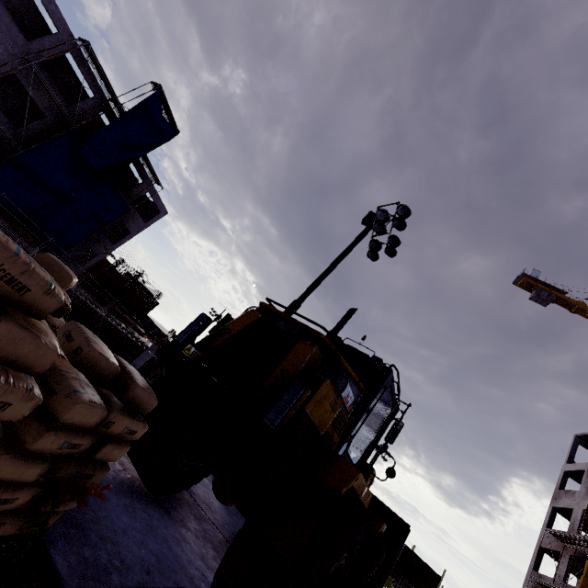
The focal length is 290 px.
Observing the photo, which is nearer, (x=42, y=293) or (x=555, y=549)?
(x=42, y=293)

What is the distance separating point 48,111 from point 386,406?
30137 mm

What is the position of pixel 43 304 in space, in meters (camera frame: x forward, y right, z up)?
(1.48, -1.26, -0.05)

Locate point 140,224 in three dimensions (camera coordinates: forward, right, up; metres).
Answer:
(32.34, -16.93, 7.63)

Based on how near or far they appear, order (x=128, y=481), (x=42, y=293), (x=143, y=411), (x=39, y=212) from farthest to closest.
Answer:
(x=39, y=212) → (x=128, y=481) → (x=143, y=411) → (x=42, y=293)

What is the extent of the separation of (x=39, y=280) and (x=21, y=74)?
29.3 meters

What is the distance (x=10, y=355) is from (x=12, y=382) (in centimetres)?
13

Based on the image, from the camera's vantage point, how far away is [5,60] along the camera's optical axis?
19078 mm

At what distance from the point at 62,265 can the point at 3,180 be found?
2655 centimetres

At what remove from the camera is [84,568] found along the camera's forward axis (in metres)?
2.50

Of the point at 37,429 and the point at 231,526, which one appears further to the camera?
the point at 231,526

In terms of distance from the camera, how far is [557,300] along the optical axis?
158 feet

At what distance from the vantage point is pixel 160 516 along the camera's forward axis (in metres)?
4.22

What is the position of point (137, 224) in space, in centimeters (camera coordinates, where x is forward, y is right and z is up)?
(3209, -1710, 757)

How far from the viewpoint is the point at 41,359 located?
1.48 metres

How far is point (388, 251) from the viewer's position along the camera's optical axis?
13477 millimetres

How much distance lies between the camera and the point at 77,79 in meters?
25.2

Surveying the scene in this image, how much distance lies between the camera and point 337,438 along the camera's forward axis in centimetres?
475

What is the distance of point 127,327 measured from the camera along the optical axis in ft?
105

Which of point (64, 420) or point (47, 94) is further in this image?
point (47, 94)

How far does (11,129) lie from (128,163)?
7501 mm

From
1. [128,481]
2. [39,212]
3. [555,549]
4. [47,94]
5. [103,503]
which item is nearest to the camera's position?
[103,503]

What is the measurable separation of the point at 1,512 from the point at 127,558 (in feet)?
5.56
